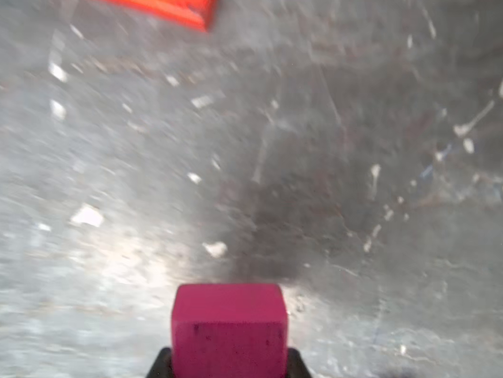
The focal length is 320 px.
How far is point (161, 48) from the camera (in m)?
0.113
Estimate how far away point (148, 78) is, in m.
0.115
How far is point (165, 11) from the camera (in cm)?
9.7
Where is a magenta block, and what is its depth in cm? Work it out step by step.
Pixel: (230, 321)
Opposite edges: (174, 374), (285, 374)
Apparent span = 285 - 174 = 111 px
Real span: about 2.8 cm
Distance = focal length * real span / apparent span = 320 * 2.8 / 111 = 8.1 cm
